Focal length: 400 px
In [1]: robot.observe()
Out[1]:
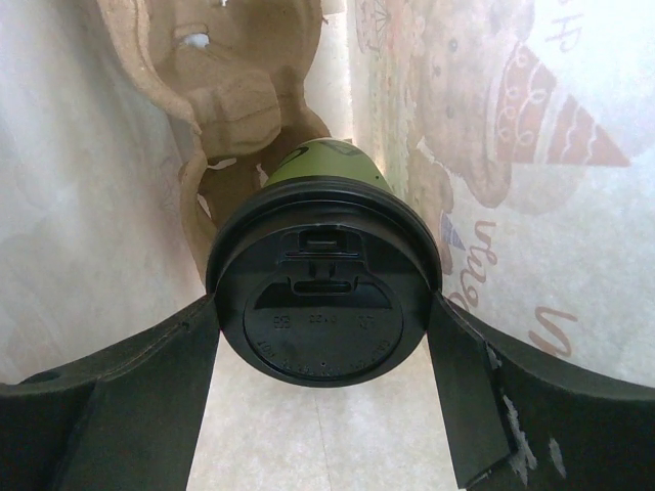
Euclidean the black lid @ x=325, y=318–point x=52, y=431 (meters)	0.092
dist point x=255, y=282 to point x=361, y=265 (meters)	0.035
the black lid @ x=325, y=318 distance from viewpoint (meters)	0.140
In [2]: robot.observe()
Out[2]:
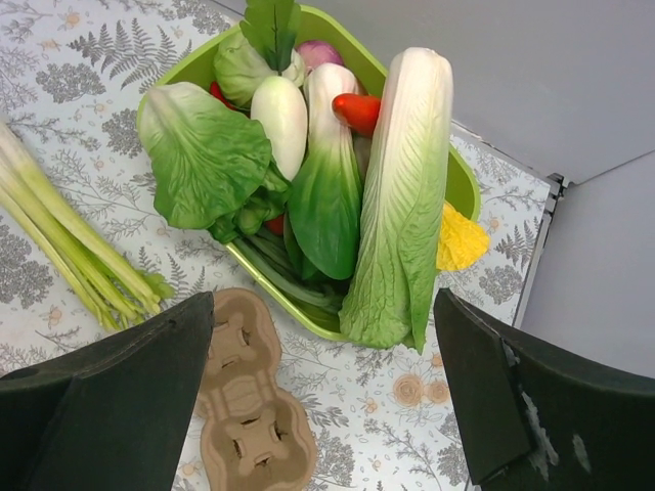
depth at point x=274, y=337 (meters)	0.418
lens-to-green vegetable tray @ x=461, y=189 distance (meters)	0.493
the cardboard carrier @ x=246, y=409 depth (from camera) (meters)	0.395
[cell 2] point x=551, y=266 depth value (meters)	0.582
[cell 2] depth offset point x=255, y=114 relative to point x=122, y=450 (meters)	0.319
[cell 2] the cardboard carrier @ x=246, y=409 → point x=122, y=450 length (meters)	0.334
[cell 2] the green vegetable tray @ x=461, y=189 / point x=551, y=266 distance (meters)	0.209
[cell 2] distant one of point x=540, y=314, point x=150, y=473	point x=540, y=314
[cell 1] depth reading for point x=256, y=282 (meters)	0.131
